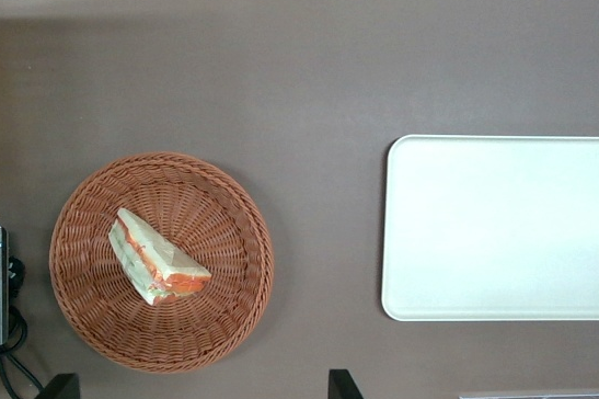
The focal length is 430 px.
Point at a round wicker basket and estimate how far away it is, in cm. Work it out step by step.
Position in the image: (93, 294)
Edge pixels: (49, 262), (273, 262)
Size in pixels = 273 − 49 = 224 px
True size ≈ 29.0 cm
Depth = focal length × true size / size in pixels = 430 × 29.0 / 224 = 55.7 cm
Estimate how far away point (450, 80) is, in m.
0.583
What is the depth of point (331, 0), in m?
0.568
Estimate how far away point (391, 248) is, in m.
0.609
